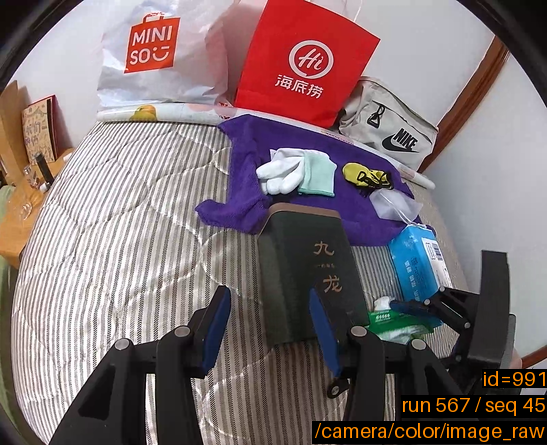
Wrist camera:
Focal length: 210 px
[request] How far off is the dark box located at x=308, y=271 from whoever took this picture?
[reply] 16.4 centimetres
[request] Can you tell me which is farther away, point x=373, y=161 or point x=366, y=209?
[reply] point x=373, y=161
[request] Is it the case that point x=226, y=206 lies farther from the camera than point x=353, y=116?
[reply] no
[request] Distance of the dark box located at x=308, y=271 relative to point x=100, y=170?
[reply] 29.7 centimetres
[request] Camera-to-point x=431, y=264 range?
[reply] 23.9 centimetres
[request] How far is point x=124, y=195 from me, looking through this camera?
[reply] 20.9 centimetres
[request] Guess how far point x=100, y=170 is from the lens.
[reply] 21.2 centimetres
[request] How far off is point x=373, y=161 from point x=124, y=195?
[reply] 46.8 centimetres
